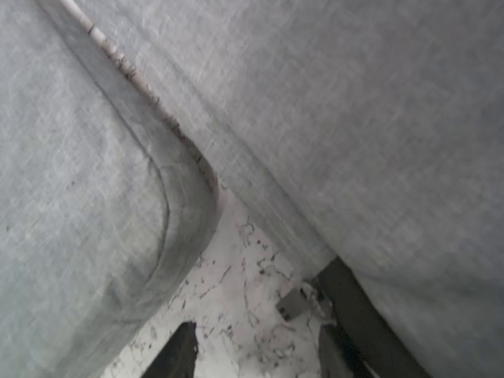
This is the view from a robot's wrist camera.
- What's the along-axis gap between the gripper tips and the fabric at (x=50, y=205) in inches?
- 1.0in in the pointing direction.
- If the gripper were to line up with the fabric at (x=50, y=205), would it shift left or right?
- I'd say left.
